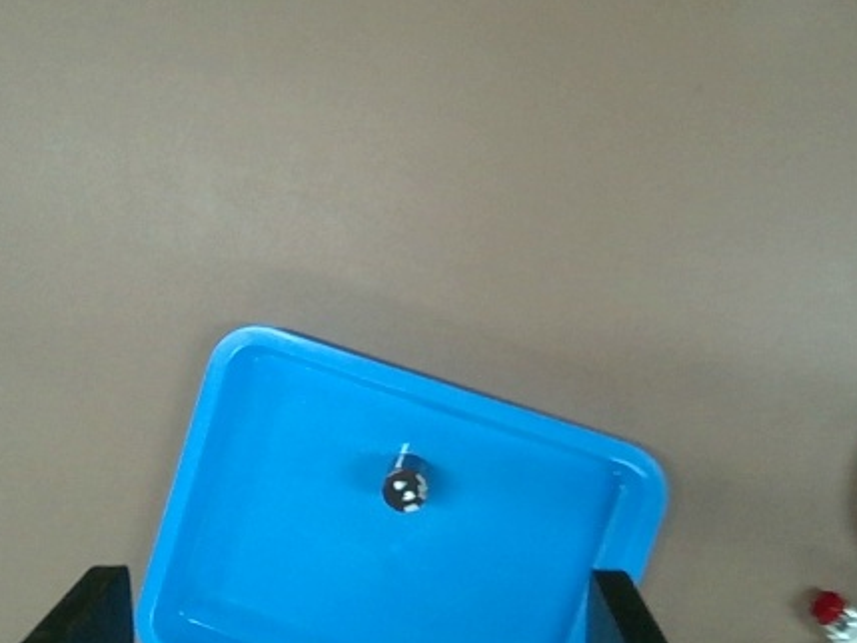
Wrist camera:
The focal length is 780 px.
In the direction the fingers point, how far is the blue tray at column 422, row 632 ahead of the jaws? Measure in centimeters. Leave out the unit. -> 39.5
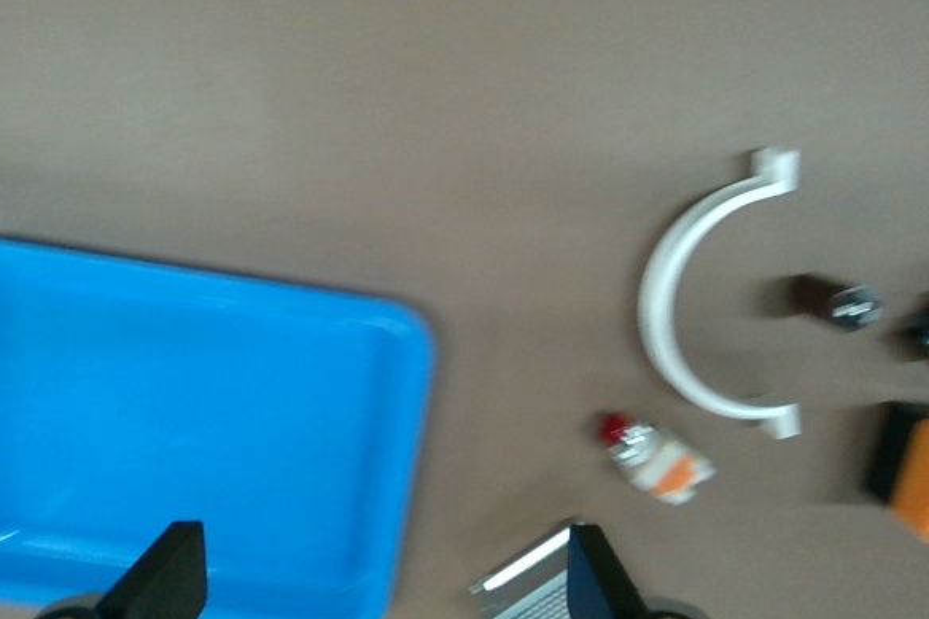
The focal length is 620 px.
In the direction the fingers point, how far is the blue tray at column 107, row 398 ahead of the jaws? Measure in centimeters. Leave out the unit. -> 26.0
